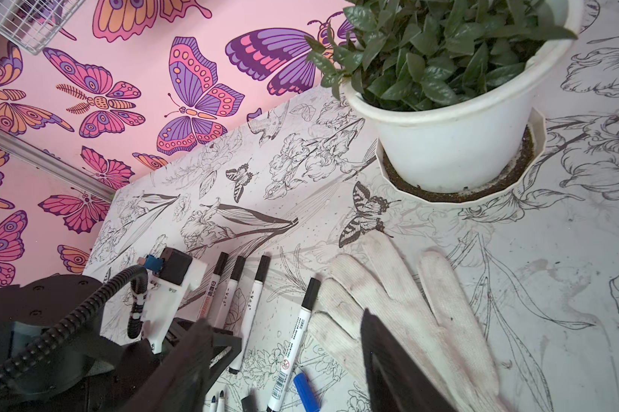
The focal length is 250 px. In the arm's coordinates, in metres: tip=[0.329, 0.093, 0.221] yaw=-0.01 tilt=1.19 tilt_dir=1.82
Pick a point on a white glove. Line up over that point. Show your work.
White glove: pixel (392, 306)
Where the gripper would land: (408, 372)
Offset right in the image: about -0.001 m
Offset up in the image: about 0.052 m
Image right, in the arm's axes = (cos(yaw), sin(yaw)) = (cos(-0.01), sin(-0.01)) = (1.000, -0.010)
Image up, in the arm's axes = (-sin(yaw), cos(yaw)) = (0.010, 1.000)
Move = offset right * image right + offset up * image up = -0.001 * (1.000, -0.010) + 0.052 * (0.010, 1.000) = (0.000, 0.052) m
New position = tip + move = (0.329, 0.093) + (0.000, 0.052) = (0.329, 0.145) m
Distance to move = sqrt(0.000^2 + 0.052^2) = 0.052 m
Already lined up (within 0.02 m)? 0.052 >= 0.02, so no
